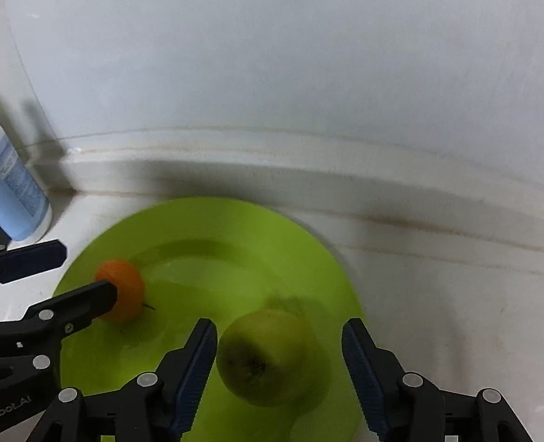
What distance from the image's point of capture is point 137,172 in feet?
0.760

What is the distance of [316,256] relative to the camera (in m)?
0.180

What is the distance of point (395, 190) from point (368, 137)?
0.044 meters

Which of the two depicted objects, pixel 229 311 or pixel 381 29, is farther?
pixel 229 311

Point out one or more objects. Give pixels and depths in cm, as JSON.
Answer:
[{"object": "green apple", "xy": [268, 358], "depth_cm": 11.3}]

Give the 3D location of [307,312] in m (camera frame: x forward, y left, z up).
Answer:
(0.162, -0.021, -0.053)

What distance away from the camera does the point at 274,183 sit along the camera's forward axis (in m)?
0.216

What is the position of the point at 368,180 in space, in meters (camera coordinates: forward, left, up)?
(0.196, -0.069, 0.030)

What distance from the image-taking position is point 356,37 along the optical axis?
13.3 cm

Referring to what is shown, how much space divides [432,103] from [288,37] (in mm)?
97

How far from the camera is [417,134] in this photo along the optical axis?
0.172m

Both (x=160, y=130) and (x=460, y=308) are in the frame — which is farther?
(x=160, y=130)

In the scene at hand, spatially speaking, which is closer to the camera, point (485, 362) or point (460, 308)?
point (485, 362)

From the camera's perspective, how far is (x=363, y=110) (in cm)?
17.0

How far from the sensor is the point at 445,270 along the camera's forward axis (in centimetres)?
19.1

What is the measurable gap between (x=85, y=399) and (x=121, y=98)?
207 millimetres

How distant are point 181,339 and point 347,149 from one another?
0.170 m

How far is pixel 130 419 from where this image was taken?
53 millimetres
